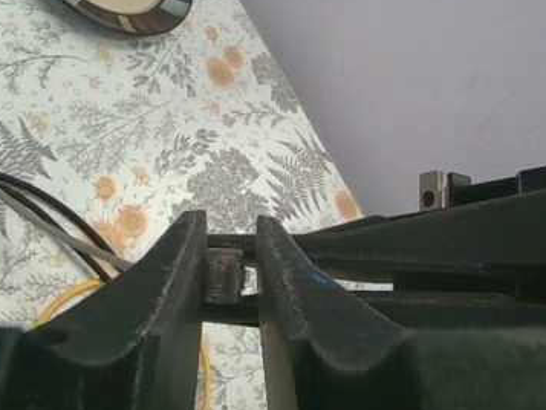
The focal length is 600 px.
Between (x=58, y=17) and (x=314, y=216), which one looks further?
(x=314, y=216)

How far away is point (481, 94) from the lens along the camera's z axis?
0.707m

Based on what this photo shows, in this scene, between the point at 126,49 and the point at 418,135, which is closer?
the point at 126,49

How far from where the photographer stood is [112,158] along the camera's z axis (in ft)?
1.807

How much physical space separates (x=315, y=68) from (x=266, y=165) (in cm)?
18.3

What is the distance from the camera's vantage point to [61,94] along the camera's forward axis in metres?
0.533

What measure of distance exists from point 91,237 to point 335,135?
41.8 centimetres

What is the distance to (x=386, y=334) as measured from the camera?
0.079 meters

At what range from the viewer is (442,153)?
758mm

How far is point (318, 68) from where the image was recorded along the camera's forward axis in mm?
800

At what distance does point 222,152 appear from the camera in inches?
25.90

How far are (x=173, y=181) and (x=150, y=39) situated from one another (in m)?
0.167

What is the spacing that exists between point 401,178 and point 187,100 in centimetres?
31.2

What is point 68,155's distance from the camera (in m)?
0.519

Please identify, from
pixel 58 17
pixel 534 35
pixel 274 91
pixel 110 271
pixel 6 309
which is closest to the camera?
pixel 6 309

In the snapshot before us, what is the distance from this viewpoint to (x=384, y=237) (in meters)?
0.160

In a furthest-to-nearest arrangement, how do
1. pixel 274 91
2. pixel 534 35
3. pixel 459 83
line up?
pixel 274 91, pixel 459 83, pixel 534 35

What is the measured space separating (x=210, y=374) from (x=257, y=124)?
0.301 m

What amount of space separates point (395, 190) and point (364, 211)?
58 mm

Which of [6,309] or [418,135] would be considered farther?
[418,135]

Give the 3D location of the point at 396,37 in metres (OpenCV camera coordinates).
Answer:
(0.152, -0.206, 0.731)

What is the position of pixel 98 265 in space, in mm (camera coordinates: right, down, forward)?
(-145, 50, 497)

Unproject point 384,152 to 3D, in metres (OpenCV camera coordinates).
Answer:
(0.146, -0.071, 0.799)
